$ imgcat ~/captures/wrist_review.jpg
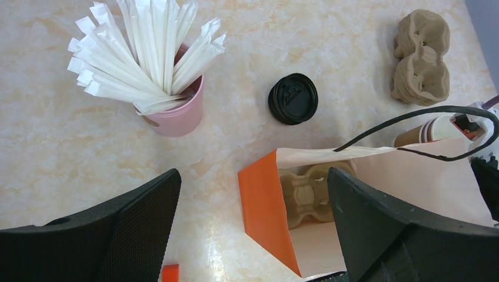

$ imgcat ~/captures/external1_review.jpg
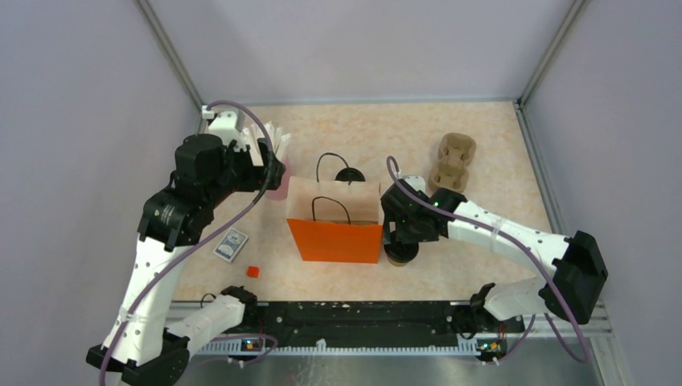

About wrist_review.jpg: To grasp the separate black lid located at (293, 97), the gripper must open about 10.2 cm.
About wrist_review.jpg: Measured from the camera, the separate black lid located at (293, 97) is 48.8 cm away.
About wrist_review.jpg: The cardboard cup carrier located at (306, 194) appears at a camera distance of 45.4 cm.
